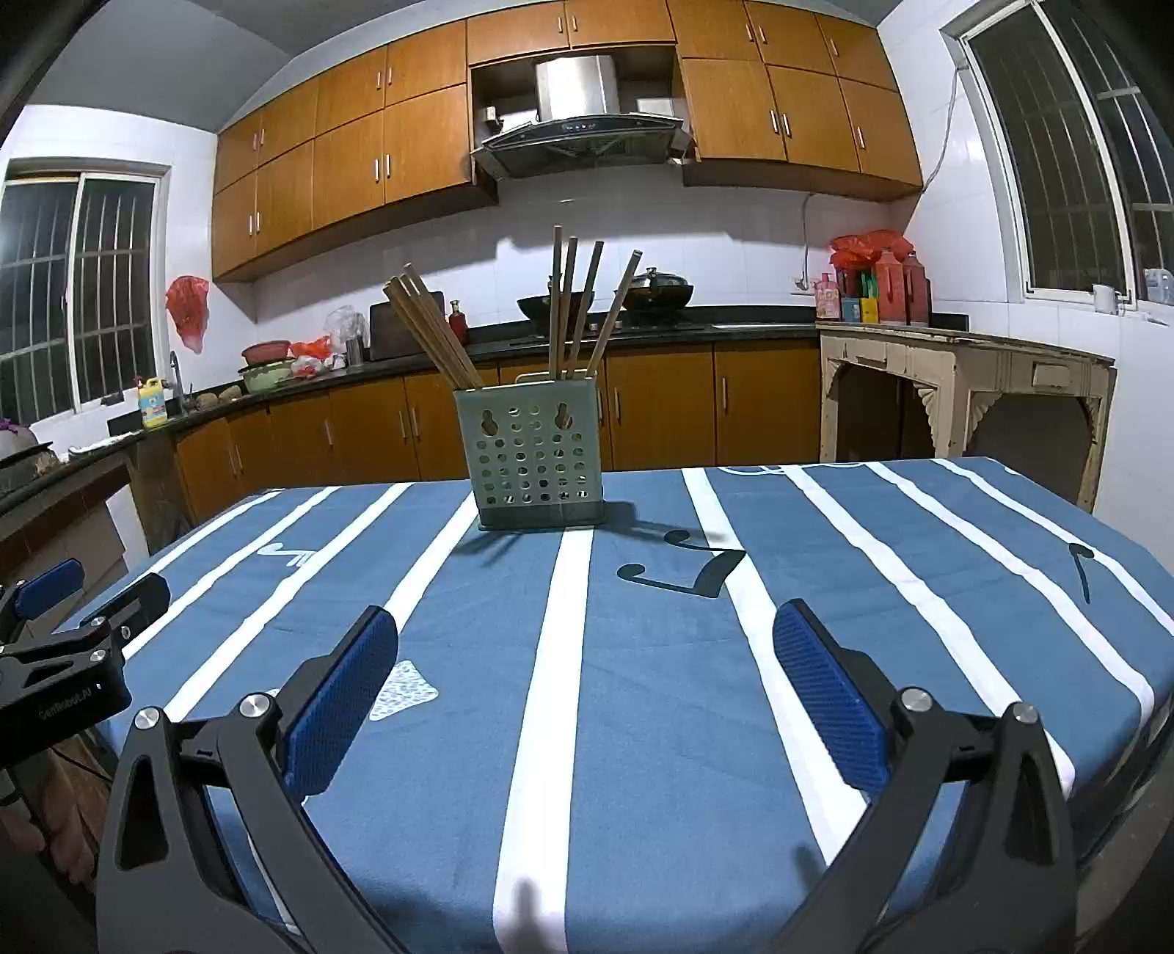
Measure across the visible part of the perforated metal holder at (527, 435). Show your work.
True span ≈ 12.6 cm
Edge pixels: (466, 456), (598, 447)
Span in pixels = √((598 − 466)² + (456 − 447)²) = 132 px
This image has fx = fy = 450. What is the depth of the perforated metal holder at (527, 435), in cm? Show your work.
Depth = focal length × true span / span in pixels = 450 × 12.6 / 132 = 43.0 cm
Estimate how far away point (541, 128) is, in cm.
135.2
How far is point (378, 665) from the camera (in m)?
0.096
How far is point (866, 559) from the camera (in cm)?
32.1
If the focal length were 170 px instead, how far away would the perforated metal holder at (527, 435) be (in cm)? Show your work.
Depth = focal length × true span / span in pixels = 170 × 12.6 / 132 = 16.2 cm
